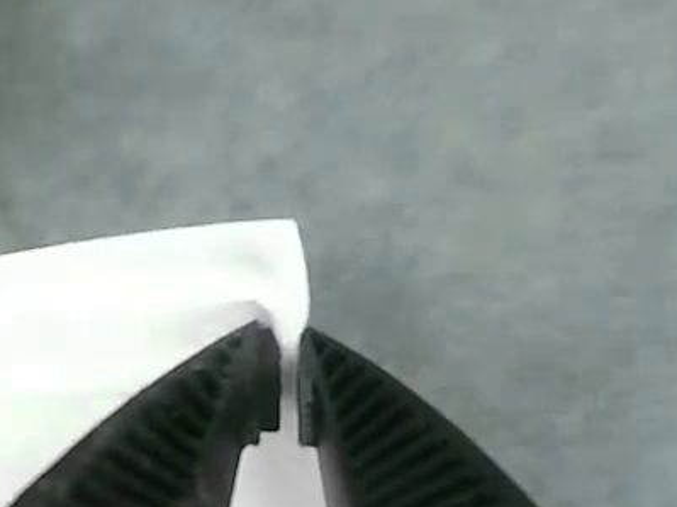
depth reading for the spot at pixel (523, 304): 0.250 metres.
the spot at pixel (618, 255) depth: 0.257 metres.
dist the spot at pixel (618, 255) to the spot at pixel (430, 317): 0.069 metres.
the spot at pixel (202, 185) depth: 0.212 metres.
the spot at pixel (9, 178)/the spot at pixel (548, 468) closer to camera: The spot at pixel (9, 178).
